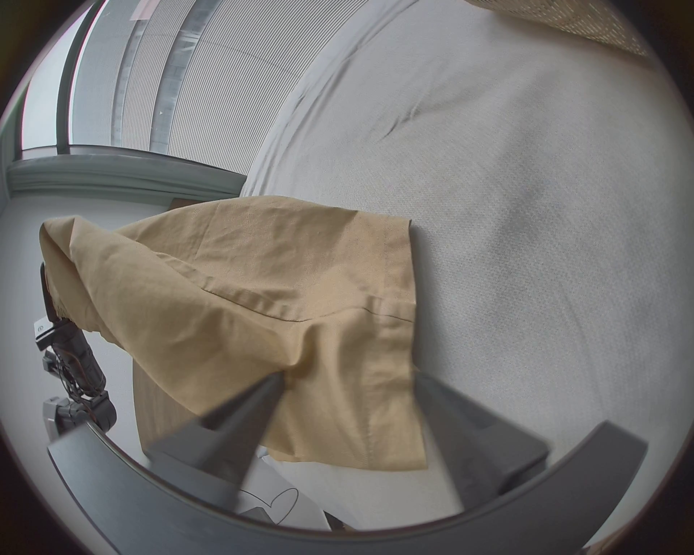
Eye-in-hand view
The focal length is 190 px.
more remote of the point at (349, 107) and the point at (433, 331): The point at (349, 107).
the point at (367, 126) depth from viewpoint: 7.1 inches.
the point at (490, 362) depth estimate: 3.2 inches.
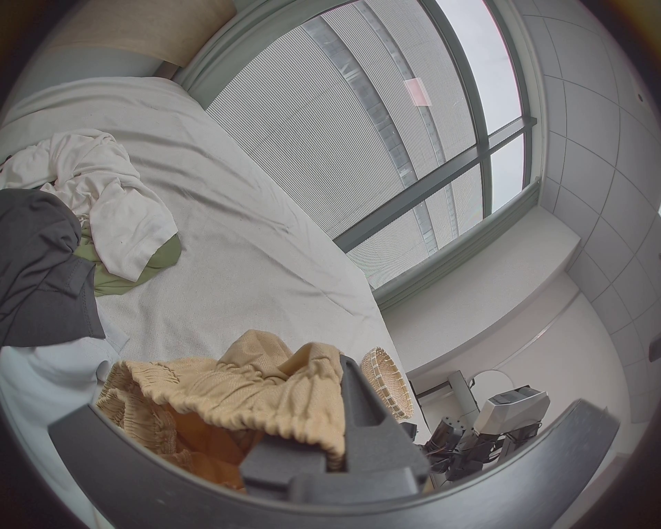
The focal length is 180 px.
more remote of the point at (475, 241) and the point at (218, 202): The point at (475, 241).
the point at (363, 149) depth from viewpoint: 42.0 inches.
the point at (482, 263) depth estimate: 66.7 inches.
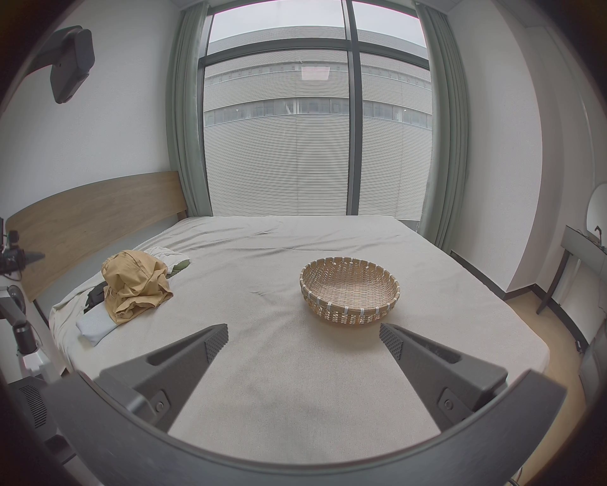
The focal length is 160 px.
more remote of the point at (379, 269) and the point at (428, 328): The point at (379, 269).
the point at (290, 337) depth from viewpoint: 13.8 inches.
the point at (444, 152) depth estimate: 40.2 inches.
